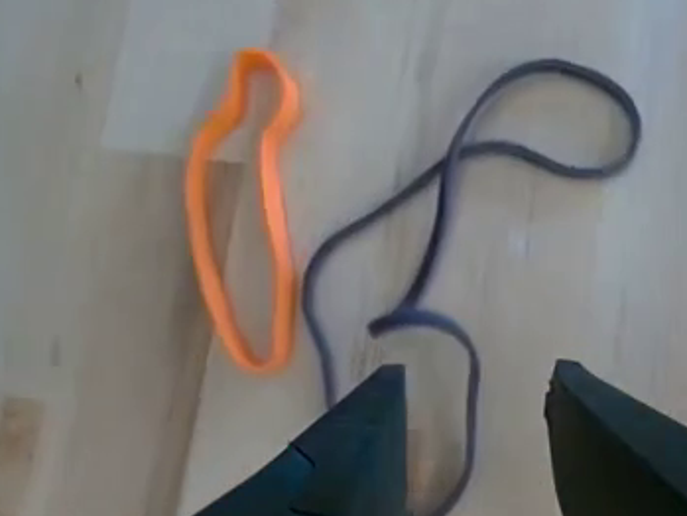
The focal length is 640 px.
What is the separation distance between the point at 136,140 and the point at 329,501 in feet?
0.458

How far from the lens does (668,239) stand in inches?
5.14

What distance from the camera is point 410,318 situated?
0.147 metres

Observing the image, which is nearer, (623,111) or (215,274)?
(623,111)

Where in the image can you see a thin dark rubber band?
(550, 69)

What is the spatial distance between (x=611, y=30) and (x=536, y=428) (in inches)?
3.60

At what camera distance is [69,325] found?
17.7 centimetres

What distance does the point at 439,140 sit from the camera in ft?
0.494

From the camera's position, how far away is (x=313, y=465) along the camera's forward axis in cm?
6.8

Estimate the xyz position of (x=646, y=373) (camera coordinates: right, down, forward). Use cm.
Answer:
(6.4, 2.5, 12.8)

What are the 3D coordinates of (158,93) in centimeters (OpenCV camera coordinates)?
(-4.8, -4.3, 17.8)

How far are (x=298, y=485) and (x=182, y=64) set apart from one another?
140mm

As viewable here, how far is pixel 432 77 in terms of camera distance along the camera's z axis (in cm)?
15.3

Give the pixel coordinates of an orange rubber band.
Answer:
(203, 221)

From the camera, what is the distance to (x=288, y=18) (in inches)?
6.63

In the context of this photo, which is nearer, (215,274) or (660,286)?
(660,286)

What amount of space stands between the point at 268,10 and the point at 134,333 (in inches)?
3.53

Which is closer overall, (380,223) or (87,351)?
(380,223)

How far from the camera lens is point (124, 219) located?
0.576ft
